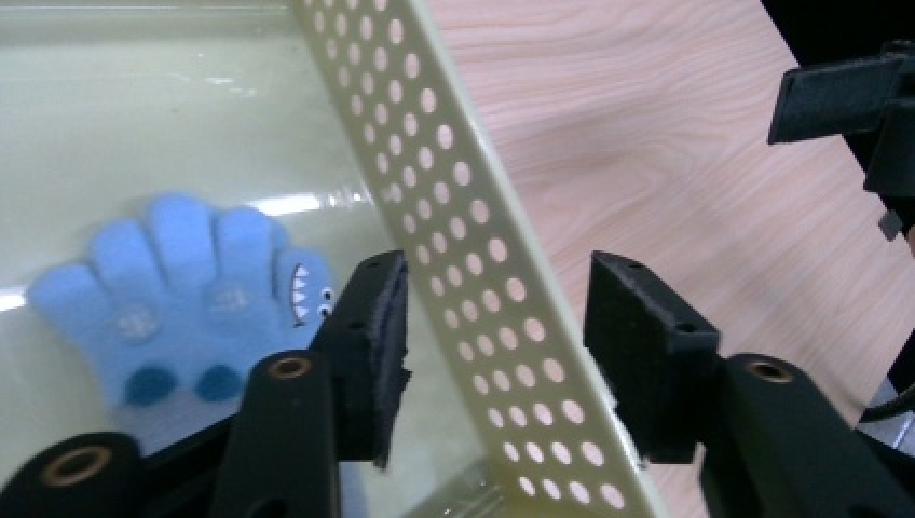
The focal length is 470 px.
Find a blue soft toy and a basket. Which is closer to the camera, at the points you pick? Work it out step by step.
Blue soft toy: pixel (195, 296), depth ~ 16.1 cm
Basket: pixel (281, 106), depth ~ 21.8 cm
Depths: 16.1 < 21.8
Closer: blue soft toy
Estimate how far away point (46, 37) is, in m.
0.18
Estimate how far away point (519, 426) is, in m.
0.18
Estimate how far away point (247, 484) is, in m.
0.05
